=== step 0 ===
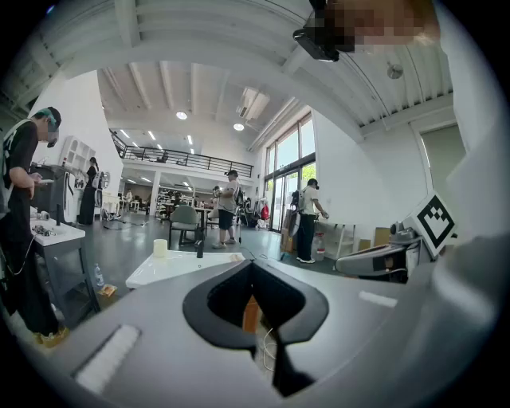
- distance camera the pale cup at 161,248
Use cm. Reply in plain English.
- About 60 cm.
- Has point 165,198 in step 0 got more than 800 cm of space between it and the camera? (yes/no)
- No.
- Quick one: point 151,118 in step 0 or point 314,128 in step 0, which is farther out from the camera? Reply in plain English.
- Point 151,118 in step 0 is the farther one.
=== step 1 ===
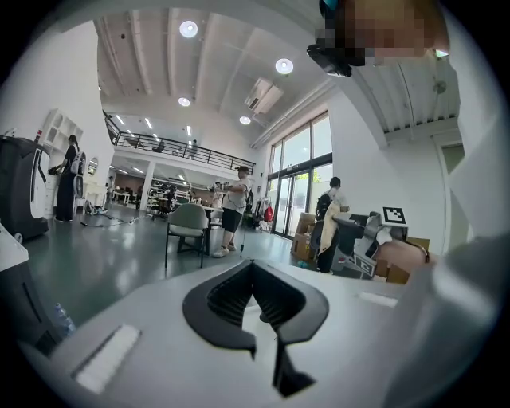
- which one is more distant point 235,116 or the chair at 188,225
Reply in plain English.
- Point 235,116, by depth.
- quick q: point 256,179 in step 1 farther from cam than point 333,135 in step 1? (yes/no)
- Yes.
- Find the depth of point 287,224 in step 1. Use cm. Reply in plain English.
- Its depth is about 425 cm.
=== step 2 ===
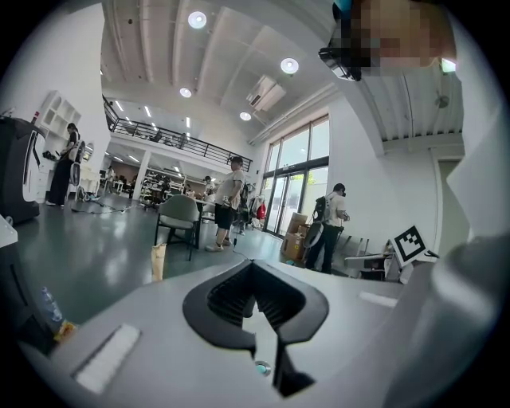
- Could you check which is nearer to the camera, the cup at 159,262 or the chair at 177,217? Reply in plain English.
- The nearer one is the cup.
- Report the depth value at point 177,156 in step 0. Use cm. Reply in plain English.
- 625 cm.
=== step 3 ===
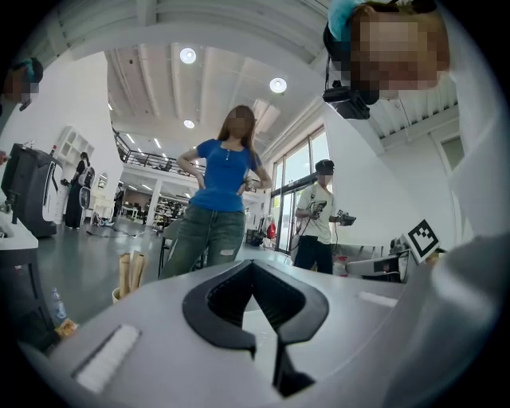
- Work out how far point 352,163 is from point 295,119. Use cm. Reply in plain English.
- ~298 cm
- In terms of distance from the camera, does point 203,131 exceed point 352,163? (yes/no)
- Yes.
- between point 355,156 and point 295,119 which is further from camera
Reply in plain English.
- The farther one is point 295,119.
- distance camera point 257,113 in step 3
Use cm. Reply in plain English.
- About 426 cm.
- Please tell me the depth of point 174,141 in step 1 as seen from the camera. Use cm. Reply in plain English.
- Roughly 544 cm from the viewpoint.
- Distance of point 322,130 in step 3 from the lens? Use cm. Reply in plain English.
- Close to 362 cm.
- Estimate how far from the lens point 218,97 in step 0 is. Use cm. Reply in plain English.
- It's 475 cm away.
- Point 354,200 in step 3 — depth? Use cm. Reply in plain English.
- 207 cm.
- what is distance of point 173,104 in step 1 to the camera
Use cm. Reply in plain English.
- Looks like 484 cm.
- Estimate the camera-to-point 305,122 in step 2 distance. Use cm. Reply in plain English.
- 409 cm or so.
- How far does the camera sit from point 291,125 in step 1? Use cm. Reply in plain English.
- Estimated at 439 cm.
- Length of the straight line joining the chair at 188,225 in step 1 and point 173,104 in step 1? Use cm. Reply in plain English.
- Close to 750 cm.
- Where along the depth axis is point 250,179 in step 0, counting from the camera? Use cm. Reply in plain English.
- The camera is 712 cm from point 250,179 in step 0.
